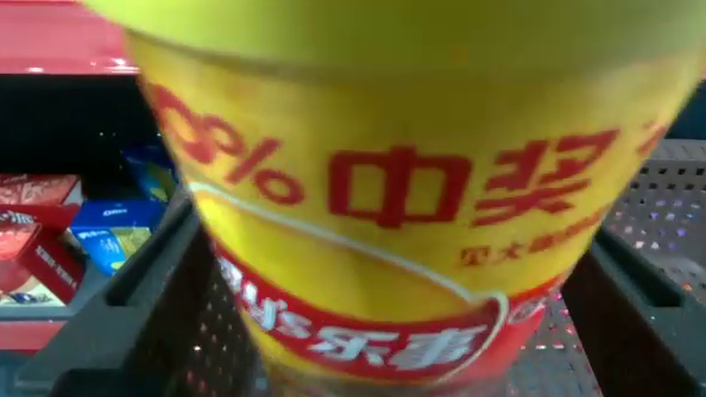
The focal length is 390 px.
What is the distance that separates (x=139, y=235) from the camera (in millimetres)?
483

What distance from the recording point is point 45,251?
0.508 meters

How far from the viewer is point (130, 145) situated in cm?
59.2

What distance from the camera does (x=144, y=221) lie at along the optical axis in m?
0.479

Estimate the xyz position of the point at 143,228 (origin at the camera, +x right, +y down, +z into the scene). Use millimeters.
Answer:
(-259, 38, 475)

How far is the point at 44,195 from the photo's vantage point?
52.9 centimetres

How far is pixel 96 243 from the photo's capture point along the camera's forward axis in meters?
0.489

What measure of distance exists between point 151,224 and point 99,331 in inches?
18.17

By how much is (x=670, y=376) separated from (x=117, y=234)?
1.788ft

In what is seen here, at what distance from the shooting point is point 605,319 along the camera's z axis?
0.084 metres

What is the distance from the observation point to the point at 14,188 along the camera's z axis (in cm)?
53.6

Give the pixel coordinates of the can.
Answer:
[390,226]

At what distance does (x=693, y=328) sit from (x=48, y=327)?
26.72 inches

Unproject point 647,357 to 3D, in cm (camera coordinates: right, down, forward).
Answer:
(5.5, 3.0, 7.1)

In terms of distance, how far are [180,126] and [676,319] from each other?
0.304 feet
